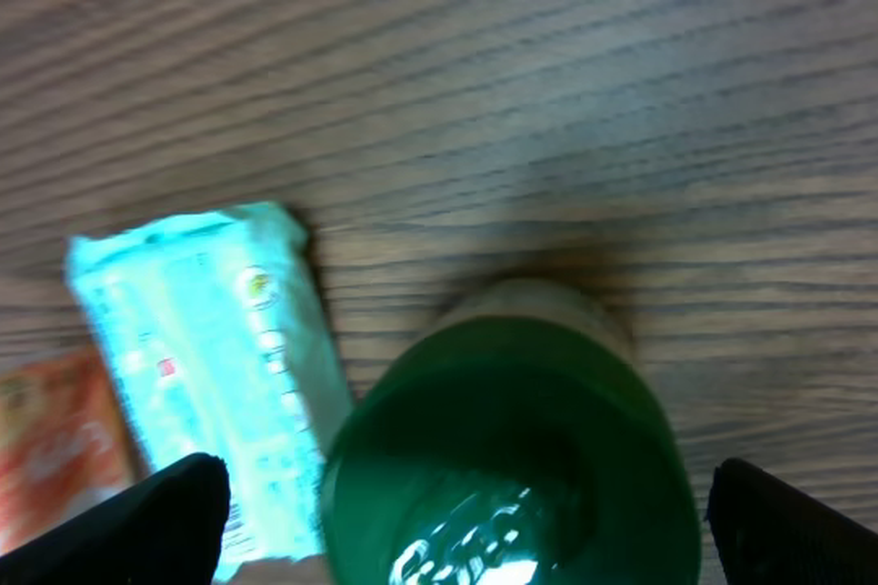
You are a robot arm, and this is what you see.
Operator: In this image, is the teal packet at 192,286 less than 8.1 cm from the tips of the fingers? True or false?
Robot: false
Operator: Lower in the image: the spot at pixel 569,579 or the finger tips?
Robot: the spot at pixel 569,579
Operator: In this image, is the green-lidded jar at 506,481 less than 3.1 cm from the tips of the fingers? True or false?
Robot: true
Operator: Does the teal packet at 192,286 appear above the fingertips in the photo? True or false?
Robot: true
